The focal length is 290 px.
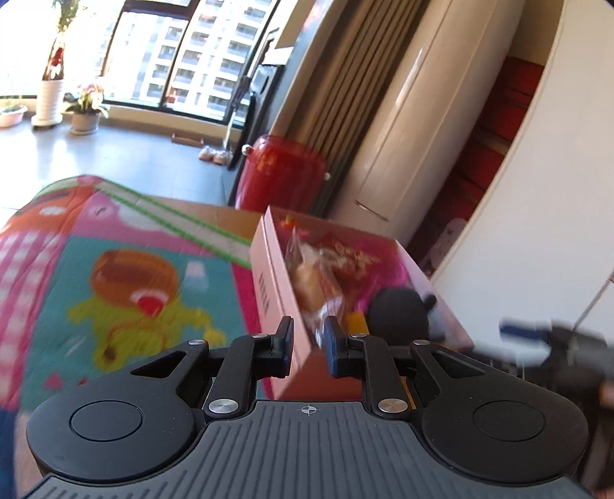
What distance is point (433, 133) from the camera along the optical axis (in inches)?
31.03

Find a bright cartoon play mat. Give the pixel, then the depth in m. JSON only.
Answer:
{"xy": [127, 284], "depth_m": 0.222}

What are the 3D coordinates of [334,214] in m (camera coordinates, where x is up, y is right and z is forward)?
(0.142, 0.098, 1.072)

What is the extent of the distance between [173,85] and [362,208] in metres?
2.30

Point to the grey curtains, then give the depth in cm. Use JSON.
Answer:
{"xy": [338, 88], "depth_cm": 90.0}

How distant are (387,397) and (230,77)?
287.1cm

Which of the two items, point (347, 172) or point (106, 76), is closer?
point (347, 172)

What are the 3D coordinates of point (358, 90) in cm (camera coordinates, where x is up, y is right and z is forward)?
(58.4, 18.1, 91.0)

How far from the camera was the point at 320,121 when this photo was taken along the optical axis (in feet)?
3.15

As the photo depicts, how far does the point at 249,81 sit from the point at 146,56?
1.10 m

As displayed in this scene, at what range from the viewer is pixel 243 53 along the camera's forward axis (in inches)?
84.59

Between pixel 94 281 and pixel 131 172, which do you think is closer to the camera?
pixel 94 281

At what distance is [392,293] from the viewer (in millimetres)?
271

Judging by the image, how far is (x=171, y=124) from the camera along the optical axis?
218.6 cm

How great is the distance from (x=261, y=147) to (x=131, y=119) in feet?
6.74

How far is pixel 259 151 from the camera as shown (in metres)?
0.83

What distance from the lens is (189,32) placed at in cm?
184.2

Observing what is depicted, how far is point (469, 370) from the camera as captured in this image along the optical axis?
0.240 ft

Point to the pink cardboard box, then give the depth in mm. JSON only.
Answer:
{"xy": [270, 291], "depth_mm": 246}

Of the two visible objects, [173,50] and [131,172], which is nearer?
[131,172]
